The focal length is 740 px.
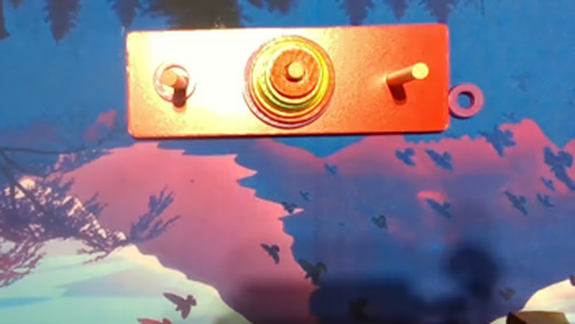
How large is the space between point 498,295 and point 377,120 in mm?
123

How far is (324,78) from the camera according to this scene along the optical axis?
384 mm

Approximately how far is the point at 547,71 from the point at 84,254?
0.928 ft

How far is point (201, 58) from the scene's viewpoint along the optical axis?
41.1 centimetres

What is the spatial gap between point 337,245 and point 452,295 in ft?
0.234

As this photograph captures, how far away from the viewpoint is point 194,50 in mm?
411

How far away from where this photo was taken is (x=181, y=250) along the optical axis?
16.64 inches

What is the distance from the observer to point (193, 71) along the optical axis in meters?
0.410

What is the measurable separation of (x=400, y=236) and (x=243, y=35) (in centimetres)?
14.4

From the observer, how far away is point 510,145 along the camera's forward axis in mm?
435

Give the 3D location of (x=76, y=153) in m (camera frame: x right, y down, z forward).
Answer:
(-0.120, -0.005, 0.416)

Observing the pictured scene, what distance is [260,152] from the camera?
0.424 metres

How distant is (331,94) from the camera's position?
40.8 cm

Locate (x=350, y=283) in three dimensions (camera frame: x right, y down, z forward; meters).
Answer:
(0.036, 0.070, 0.430)

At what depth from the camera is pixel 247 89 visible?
408mm

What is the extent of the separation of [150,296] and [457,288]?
176mm

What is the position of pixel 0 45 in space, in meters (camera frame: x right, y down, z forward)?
(-0.162, -0.066, 0.411)

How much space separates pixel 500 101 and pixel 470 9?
0.055m
